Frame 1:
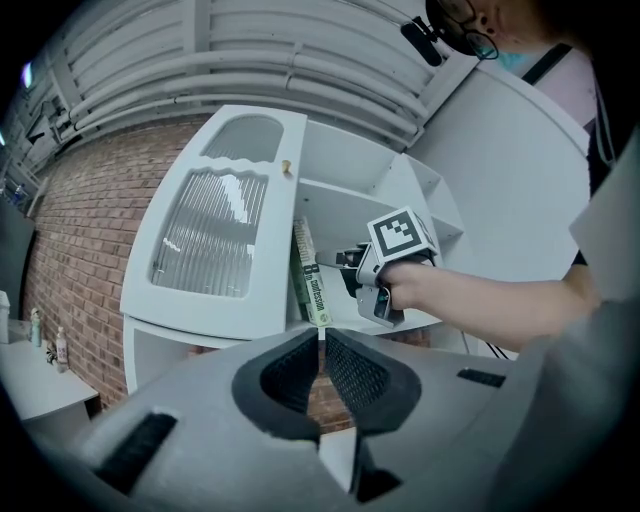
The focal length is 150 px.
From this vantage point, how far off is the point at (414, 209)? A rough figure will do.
17 inches.
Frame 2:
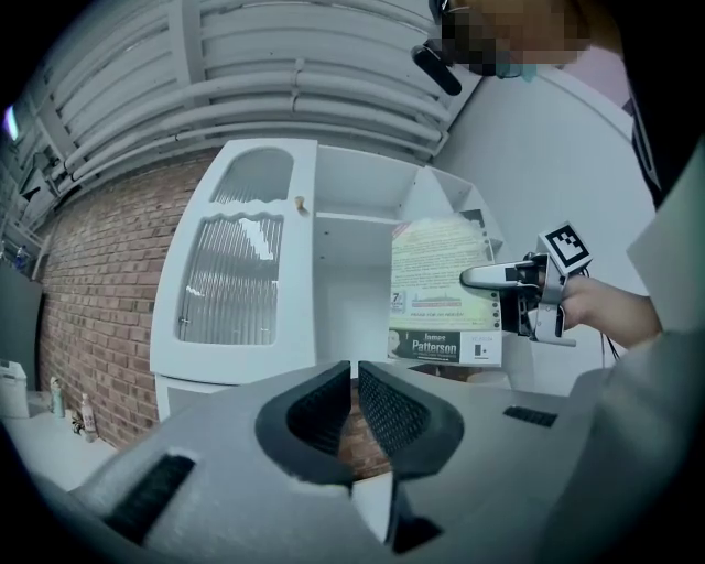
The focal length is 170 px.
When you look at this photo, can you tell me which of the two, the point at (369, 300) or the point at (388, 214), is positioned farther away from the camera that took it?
The point at (388, 214).
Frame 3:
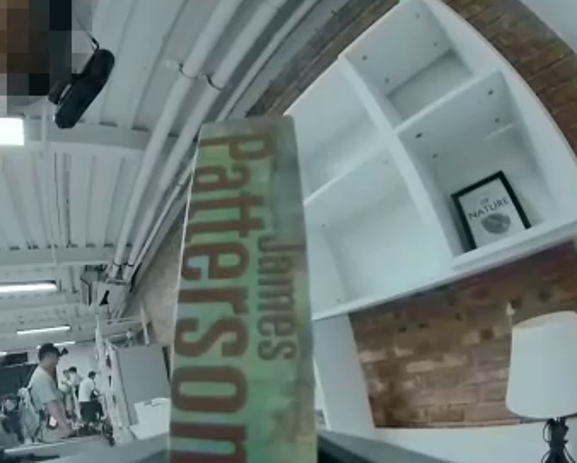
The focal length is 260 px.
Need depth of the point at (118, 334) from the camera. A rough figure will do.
101 inches.
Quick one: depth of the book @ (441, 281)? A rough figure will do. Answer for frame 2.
10 inches.
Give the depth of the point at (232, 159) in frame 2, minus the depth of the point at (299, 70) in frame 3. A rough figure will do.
-37 inches.
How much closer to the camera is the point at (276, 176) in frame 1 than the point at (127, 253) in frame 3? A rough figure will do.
89 inches.
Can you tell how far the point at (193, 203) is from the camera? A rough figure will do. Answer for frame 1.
9 inches.
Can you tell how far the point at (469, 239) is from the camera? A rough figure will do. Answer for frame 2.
9 inches.
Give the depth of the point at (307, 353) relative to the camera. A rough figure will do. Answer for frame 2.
9 inches.
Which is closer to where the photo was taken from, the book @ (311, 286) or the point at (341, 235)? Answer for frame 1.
The book @ (311, 286).
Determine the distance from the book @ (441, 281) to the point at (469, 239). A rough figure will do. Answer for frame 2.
3 inches.
